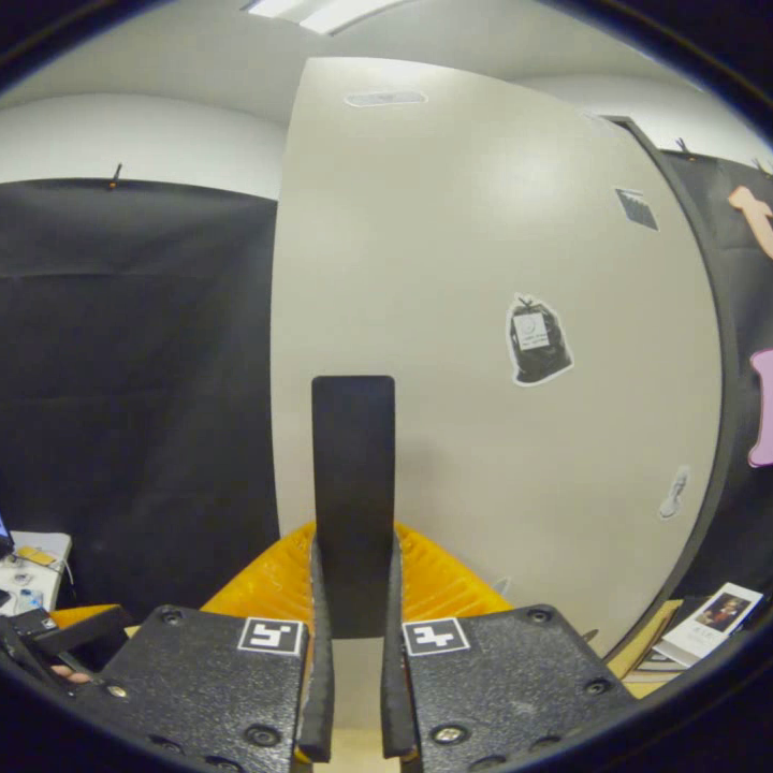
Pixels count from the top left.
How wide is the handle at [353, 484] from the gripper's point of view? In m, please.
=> 0.028 metres, roughly.
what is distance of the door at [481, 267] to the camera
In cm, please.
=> About 16.6 centimetres from the camera.
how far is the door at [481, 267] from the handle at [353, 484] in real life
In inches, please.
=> About 5.6 inches, straight-line.
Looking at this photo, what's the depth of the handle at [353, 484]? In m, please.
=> Depth: 0.119 metres.
